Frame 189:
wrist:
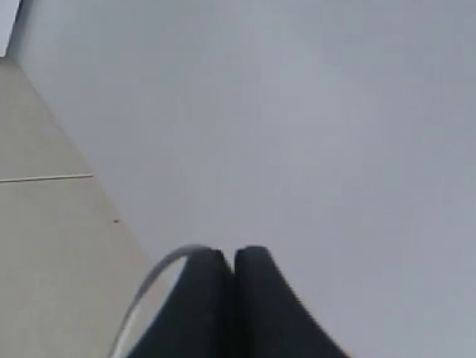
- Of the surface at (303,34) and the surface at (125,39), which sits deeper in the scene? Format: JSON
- {"result": "surface at (125,39)"}
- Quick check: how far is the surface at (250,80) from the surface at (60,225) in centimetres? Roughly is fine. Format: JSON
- {"result_cm": 40}
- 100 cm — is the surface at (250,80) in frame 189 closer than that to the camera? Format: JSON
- {"result": true}
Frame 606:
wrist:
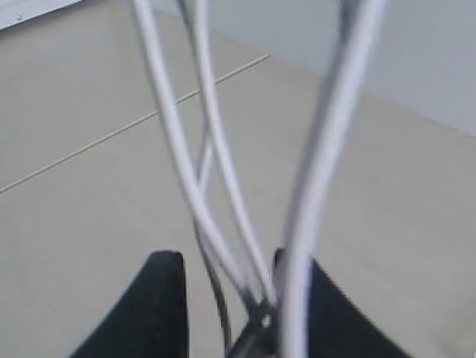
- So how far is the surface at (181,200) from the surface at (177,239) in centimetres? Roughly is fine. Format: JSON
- {"result_cm": 5}
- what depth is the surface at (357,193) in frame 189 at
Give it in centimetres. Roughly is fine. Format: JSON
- {"result_cm": 68}
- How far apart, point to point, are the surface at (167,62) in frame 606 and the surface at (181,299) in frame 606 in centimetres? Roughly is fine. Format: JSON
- {"result_cm": 77}
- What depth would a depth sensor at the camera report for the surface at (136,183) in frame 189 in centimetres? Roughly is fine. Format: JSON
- {"result_cm": 101}
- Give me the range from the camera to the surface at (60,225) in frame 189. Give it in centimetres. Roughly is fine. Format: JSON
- {"result_cm": 97}
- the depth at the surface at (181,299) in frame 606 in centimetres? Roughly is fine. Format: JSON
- {"result_cm": 11}
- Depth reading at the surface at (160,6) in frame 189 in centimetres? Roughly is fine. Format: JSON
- {"result_cm": 92}
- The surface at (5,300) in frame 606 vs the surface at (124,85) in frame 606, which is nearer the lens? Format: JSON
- {"result": "surface at (5,300) in frame 606"}
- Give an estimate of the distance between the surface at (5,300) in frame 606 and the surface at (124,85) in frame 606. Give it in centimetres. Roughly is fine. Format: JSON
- {"result_cm": 36}
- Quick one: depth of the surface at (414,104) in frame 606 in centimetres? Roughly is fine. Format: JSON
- {"result_cm": 70}
